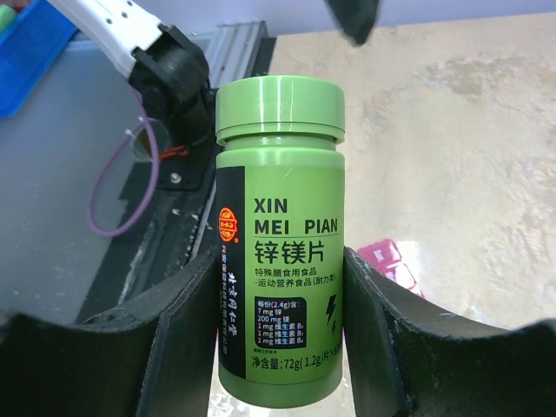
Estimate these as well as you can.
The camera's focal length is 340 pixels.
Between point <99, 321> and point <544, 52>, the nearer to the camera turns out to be point <99, 321>.
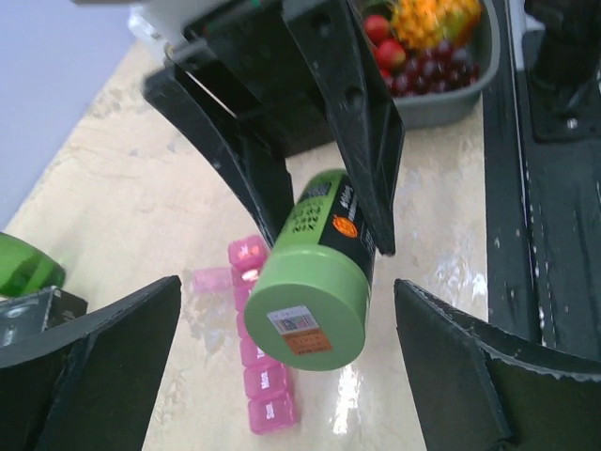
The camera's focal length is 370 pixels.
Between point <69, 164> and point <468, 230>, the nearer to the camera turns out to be point <468, 230>.
